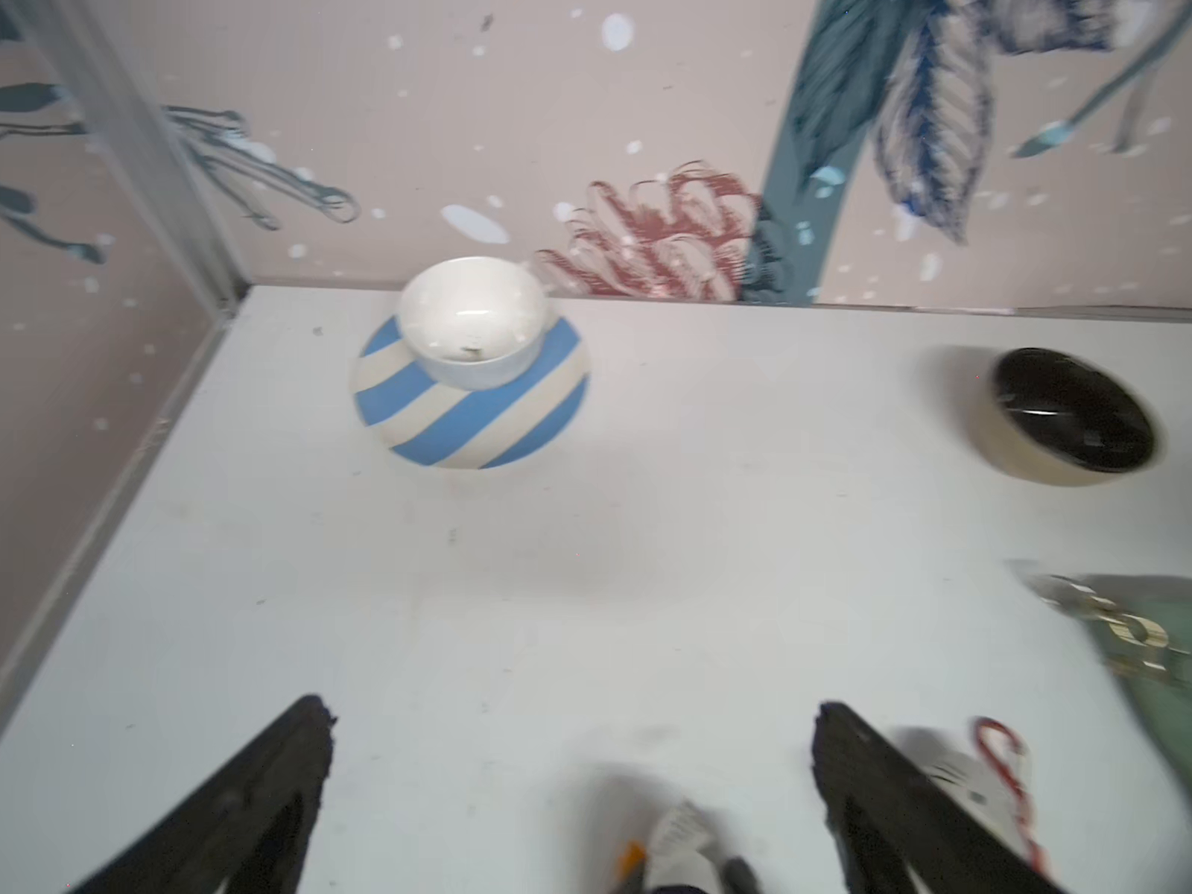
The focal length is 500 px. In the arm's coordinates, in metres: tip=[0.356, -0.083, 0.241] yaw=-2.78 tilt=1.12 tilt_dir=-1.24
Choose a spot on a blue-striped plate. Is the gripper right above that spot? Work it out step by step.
Blue-striped plate: at (448, 426)
Going straight down, the gripper lands at: (557, 800)
Error right in the picture: about -0.093 m
Error up in the picture: about 0.238 m
Picture right, in the arm's axes = (cos(yaw), sin(yaw)) = (cos(-2.78), sin(-2.78)) = (-0.935, -0.354)
Picture up, in the arm's axes = (-sin(yaw), cos(yaw)) = (0.354, -0.935)
Move = error right * picture right + error up * picture up = -0.093 * (-0.935, -0.354) + 0.238 * (0.354, -0.935) = (0.171, -0.190) m
New position = tip + move = (0.356, -0.083) + (0.171, -0.190) = (0.527, -0.273) m
Distance to move = sqrt(0.171^2 + (-0.190)^2) = 0.256 m
Lined up (within 0.02 m)? 0.256 >= 0.02, so no
